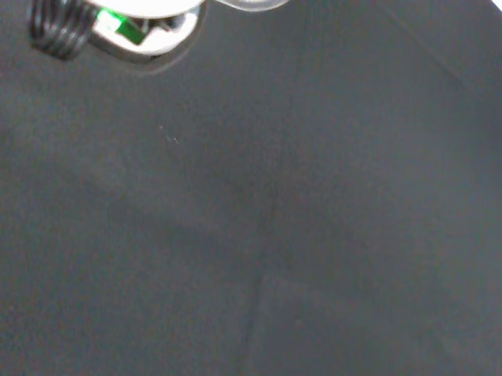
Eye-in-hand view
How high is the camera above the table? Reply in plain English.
The lens's height over the table is 28.6 centimetres.
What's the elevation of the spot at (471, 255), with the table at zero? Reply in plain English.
Measured up from the table, the spot at (471, 255) is at 0.0 centimetres.
